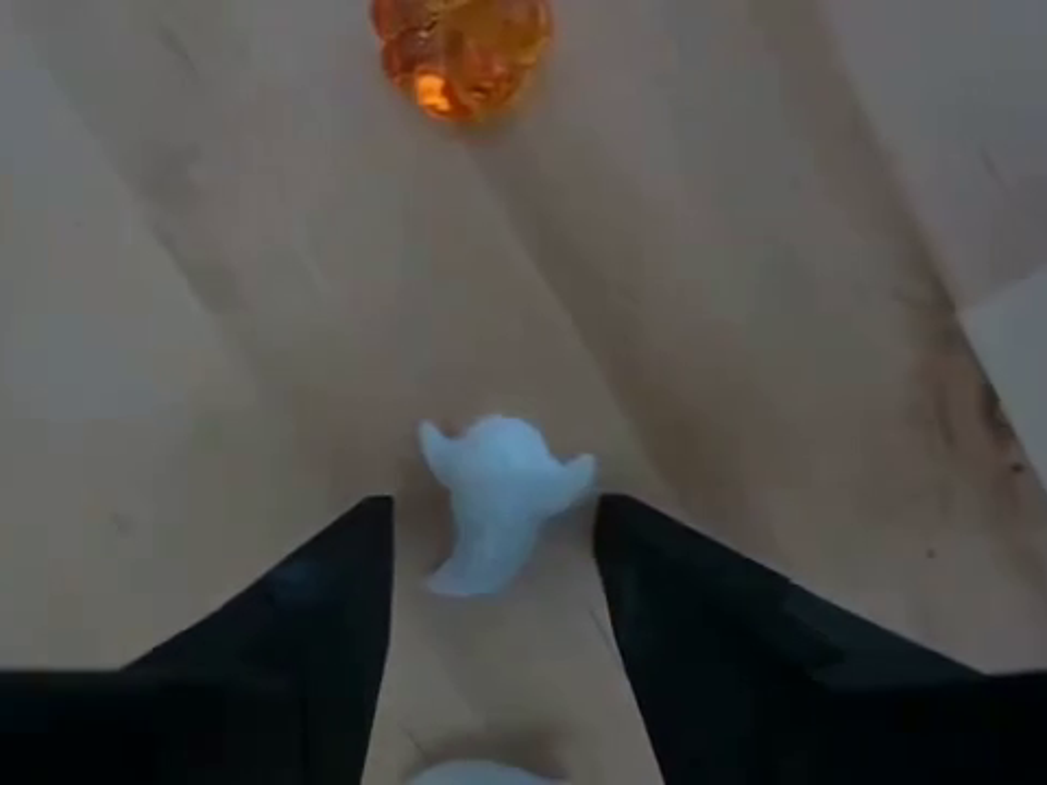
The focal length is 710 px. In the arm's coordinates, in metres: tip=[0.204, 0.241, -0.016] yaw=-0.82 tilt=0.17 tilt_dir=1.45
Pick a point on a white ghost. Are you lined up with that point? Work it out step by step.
White ghost: at (498, 502)
Spot straight below the gripper: (504, 518)
Gap right in the picture ~ -0.001 m
Gap up in the picture ~ 0.005 m
Picture right, in the arm's axes = (cos(yaw), sin(yaw)) = (cos(-0.82), sin(-0.82)) = (0.682, -0.731)
Picture up, in the arm's axes = (-sin(yaw), cos(yaw)) = (0.731, 0.682)
Move = gap right * picture right + gap up * picture up = -0.001 * (0.682, -0.731) + 0.005 * (0.731, 0.682) = (0.003, 0.004) m
Target = tip + move = (0.204, 0.241) + (0.003, 0.004) = (0.207, 0.245) m
Length of the move = sqrt(0.003**2 + 0.004**2) = 0.005 m
Lined up (within 0.02 m)? 0.005 < 0.02, so yes
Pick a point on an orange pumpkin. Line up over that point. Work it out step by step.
Orange pumpkin: at (463, 51)
Spot straight below the gripper: (504, 518)
Gap right in the picture ~ -0.006 m
Gap up in the picture ~ 0.064 m
Picture right, in the arm's axes = (cos(yaw), sin(yaw)) = (cos(-0.82), sin(-0.82)) = (0.682, -0.731)
Picture up, in the arm's axes = (-sin(yaw), cos(yaw)) = (0.731, 0.682)
Move = gap right * picture right + gap up * picture up = -0.006 * (0.682, -0.731) + 0.064 * (0.731, 0.682) = (0.043, 0.048) m
Target = tip + move = (0.204, 0.241) + (0.043, 0.048) = (0.247, 0.289) m
Length of the move = sqrt(0.043**2 + 0.048**2) = 0.064 m
Lined up already (within 0.02 m)? 0.064 >= 0.02, so no
